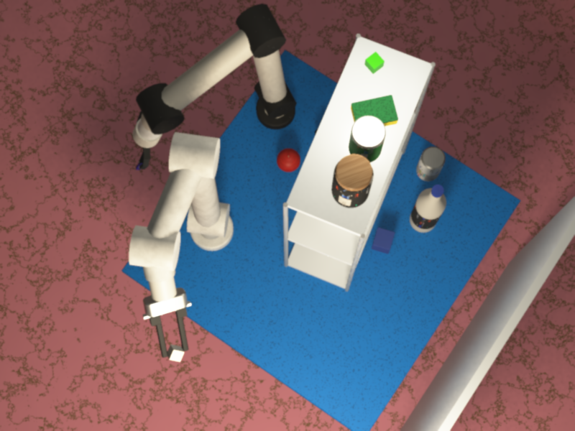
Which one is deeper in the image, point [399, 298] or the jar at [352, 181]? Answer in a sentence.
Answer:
It would be point [399, 298].
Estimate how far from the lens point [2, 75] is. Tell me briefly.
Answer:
Estimated at 3.72m.
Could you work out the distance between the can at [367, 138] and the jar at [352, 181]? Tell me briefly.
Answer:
Approximately 0.11m.
